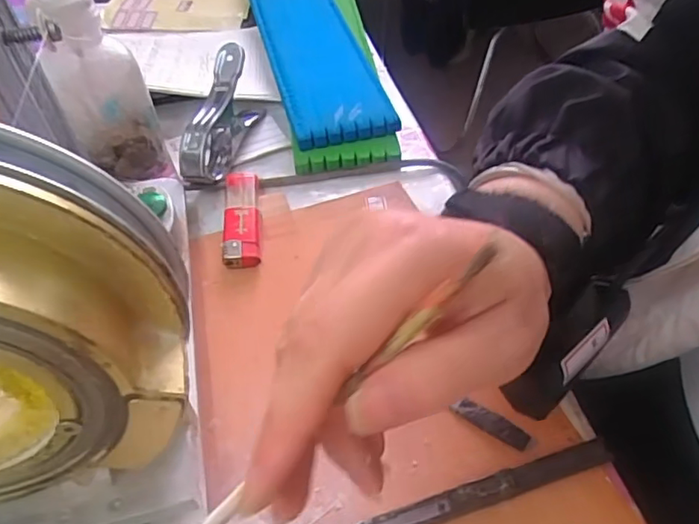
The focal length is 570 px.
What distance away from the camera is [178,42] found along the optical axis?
1.862 ft

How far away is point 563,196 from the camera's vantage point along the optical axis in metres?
0.24

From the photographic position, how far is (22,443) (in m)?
0.16

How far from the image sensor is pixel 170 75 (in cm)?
50.1

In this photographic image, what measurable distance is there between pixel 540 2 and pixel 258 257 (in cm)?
116.2

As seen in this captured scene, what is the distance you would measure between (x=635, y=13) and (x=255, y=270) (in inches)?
10.35

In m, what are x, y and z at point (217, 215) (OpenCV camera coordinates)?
(-0.092, -0.033, 0.404)

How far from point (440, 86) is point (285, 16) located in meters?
1.20

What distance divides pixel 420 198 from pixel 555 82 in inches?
5.58

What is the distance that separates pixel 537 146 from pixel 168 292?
0.18m

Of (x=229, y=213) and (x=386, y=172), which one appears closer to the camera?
(x=229, y=213)

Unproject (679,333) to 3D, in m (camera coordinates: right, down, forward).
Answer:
(0.167, 0.036, 0.277)

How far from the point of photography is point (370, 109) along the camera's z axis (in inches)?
17.16

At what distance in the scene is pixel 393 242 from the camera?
0.17 meters

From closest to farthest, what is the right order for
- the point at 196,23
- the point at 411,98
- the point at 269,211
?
the point at 269,211
the point at 196,23
the point at 411,98

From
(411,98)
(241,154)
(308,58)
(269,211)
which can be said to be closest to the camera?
(269,211)

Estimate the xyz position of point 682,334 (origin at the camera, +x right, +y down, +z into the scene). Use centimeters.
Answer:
(16.8, 3.7, 27.7)

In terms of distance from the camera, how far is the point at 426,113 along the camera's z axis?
5.430ft

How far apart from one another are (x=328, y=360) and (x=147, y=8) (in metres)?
0.57

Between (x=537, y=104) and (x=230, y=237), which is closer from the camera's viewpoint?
(x=537, y=104)

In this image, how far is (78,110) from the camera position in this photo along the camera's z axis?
0.38 m

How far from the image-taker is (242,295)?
1.144 feet
